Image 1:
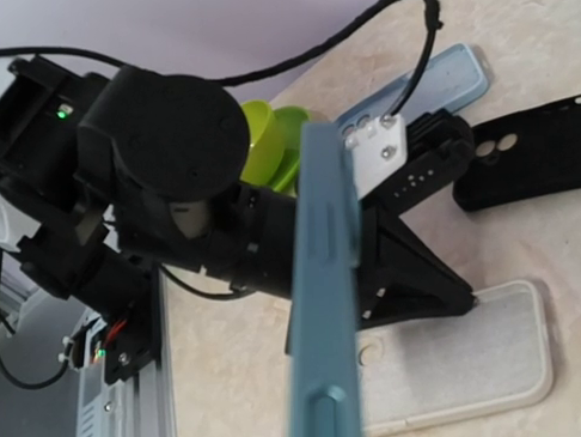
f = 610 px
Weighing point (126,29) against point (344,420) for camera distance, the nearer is point (344,420).
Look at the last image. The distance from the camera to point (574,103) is 39.4 centimetres.
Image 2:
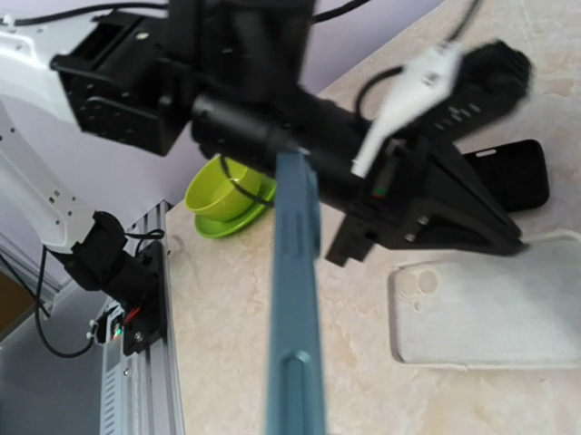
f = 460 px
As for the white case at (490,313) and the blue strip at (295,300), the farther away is the white case.
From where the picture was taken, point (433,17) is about 68.0 centimetres away.
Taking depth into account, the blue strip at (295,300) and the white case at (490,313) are 24.2 centimetres apart.
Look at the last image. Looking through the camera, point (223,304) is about 52.6 centimetres away.
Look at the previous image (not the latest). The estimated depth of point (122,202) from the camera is 28.3 centimetres.
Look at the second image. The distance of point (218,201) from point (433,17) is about 45.0 centimetres.
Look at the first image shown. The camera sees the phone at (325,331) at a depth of 8.6 centimetres.
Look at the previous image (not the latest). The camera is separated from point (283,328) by 46.4 centimetres.
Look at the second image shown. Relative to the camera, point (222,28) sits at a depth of 20.5 centimetres.
